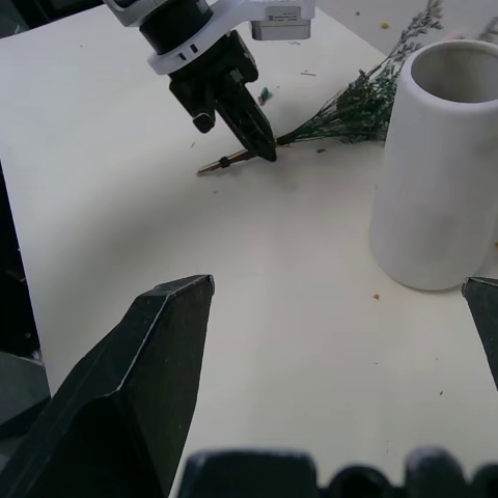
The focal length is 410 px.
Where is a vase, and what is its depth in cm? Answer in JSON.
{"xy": [462, 88], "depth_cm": 22.1}
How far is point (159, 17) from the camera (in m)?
0.251
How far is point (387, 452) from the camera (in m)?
0.225
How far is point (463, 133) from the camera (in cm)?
20.3
